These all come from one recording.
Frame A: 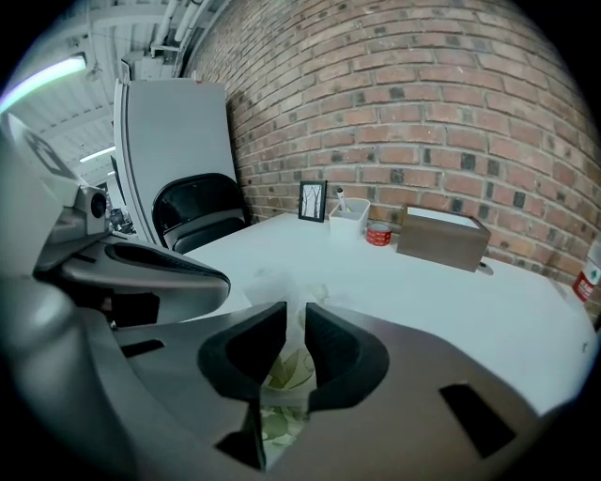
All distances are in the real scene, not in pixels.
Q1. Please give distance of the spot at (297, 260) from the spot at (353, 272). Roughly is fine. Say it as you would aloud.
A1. Thirteen centimetres.

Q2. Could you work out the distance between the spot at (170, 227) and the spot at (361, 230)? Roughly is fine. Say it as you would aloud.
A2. Seventy-two centimetres.

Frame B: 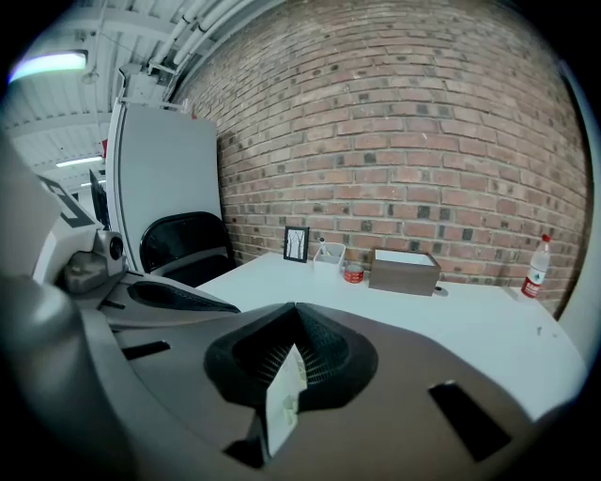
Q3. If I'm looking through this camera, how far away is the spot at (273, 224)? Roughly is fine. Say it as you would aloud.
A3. Sixty-eight centimetres.

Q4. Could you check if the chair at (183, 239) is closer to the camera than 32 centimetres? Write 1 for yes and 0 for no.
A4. 0

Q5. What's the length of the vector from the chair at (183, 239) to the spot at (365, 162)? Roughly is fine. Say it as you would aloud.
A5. Eighty centimetres.

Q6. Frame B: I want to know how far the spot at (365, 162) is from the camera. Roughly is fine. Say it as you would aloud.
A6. Forty-two centimetres.

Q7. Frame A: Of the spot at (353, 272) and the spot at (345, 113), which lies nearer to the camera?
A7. The spot at (353, 272).

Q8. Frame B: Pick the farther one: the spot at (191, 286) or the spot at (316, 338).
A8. The spot at (191, 286).

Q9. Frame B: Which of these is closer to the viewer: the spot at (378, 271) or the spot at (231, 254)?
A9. The spot at (378, 271).

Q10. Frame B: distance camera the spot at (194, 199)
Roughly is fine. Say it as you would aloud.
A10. Sixty-one centimetres.

